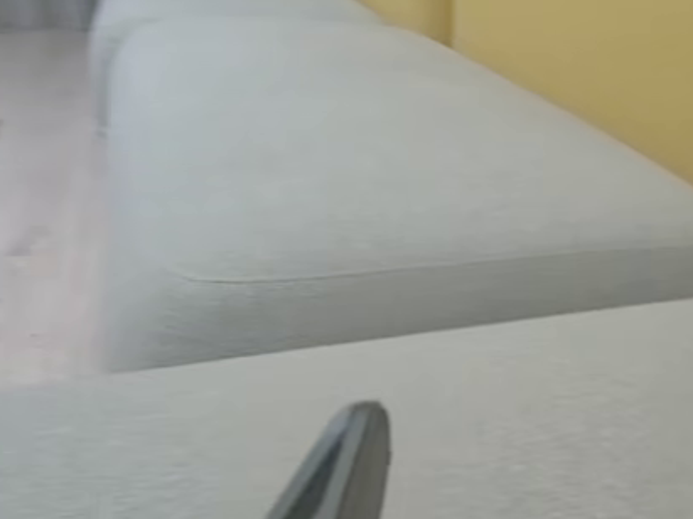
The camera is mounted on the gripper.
Estimate the camera's range to pixel (147, 27). A rough figure will do. Answer: 1491 mm
Say the depth of pixel (660, 393). A rough figure will do. Answer: 370 mm
Which object lies further away from the lens, pixel (412, 16) or pixel (449, 267)? Answer: pixel (412, 16)
Taking depth into account, what's the distance between pixel (660, 393) and pixel (179, 285)? A rough figure will do. Answer: 374 mm
Where along the depth axis is pixel (179, 285), counting from the camera? A rough figure will do. Answer: 632 mm
